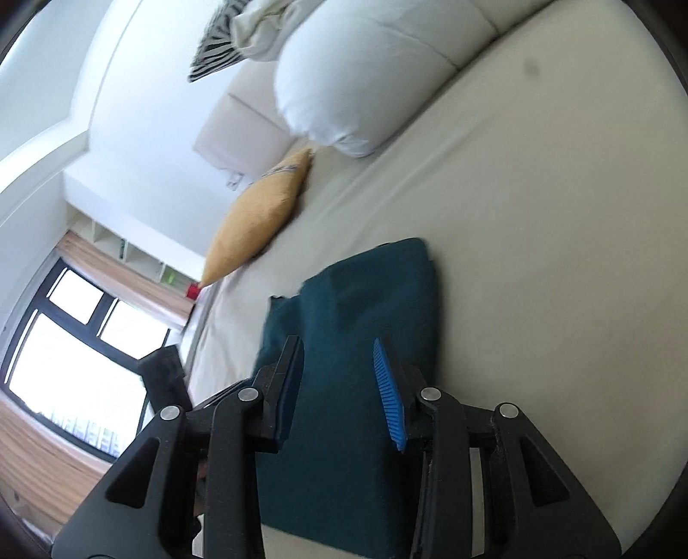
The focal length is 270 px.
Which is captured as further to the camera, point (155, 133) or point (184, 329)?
point (184, 329)

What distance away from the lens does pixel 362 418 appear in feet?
0.467

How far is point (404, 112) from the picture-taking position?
10.74 inches

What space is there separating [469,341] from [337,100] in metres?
0.282

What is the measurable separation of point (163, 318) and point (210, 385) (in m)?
2.333

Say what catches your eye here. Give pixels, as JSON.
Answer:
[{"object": "window", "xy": [72, 348]}]

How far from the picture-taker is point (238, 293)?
657 millimetres

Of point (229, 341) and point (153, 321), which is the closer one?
point (229, 341)

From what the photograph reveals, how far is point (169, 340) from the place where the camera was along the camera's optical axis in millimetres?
2353

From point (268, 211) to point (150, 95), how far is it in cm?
201.6

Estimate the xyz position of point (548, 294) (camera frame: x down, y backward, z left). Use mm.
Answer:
(12, -100, -112)

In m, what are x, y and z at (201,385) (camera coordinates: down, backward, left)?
(0.291, -0.573, 0.338)

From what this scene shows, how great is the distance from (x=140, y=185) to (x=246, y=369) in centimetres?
234.2

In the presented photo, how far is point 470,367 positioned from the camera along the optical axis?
0.405 ft

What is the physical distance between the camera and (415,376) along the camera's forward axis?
0.085 meters

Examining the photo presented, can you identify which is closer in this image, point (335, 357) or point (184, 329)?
point (335, 357)

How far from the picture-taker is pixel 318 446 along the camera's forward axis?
6.04 inches

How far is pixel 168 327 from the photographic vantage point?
2365mm
